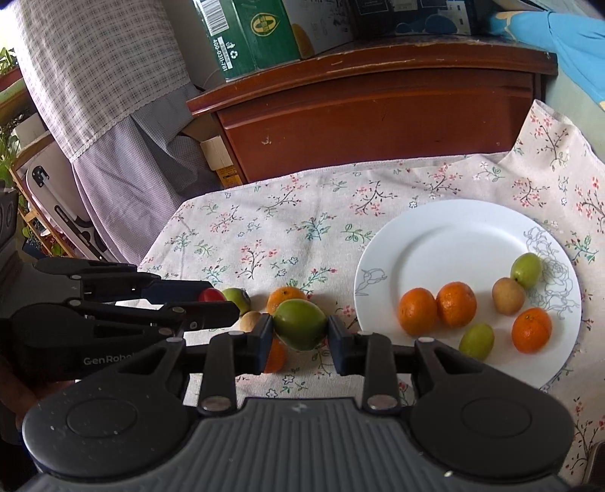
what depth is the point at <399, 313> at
About 19.0 cm
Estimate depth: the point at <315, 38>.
About 28.9 cm
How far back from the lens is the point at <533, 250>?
About 19.3 cm
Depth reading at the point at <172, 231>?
About 41.9 cm
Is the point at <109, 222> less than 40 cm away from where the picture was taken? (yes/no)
No
